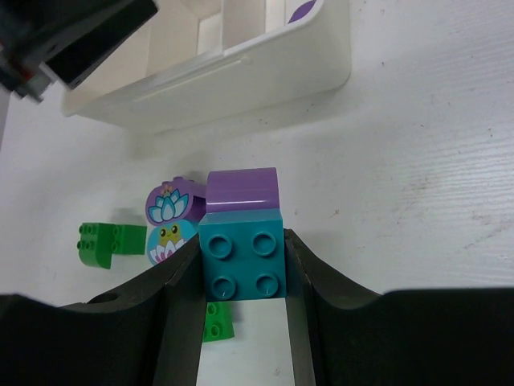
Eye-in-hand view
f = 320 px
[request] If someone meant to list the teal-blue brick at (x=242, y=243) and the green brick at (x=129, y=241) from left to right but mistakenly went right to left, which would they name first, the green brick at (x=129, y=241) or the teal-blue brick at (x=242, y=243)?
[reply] the teal-blue brick
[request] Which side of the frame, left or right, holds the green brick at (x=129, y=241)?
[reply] left
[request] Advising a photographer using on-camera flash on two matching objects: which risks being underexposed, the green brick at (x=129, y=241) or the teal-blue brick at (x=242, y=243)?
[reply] the green brick
